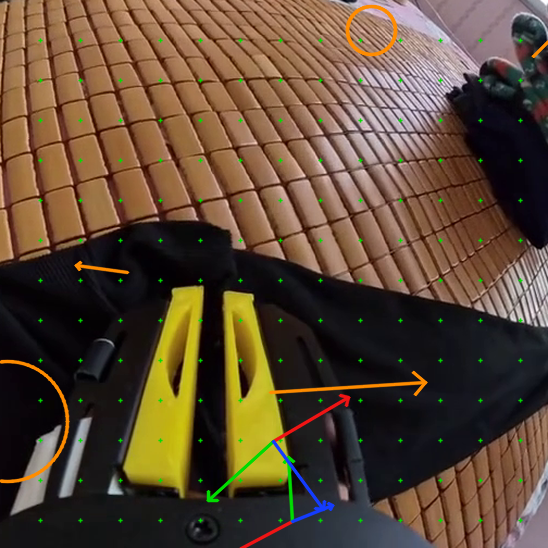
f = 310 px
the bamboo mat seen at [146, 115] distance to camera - 24 centimeters.
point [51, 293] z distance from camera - 16 centimeters.
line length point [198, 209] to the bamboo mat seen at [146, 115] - 11 centimeters.
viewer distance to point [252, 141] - 27 centimeters.
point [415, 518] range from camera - 21 centimeters.
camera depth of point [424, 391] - 25 centimeters.
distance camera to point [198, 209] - 22 centimeters.
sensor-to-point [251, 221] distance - 24 centimeters.
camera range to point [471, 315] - 31 centimeters.
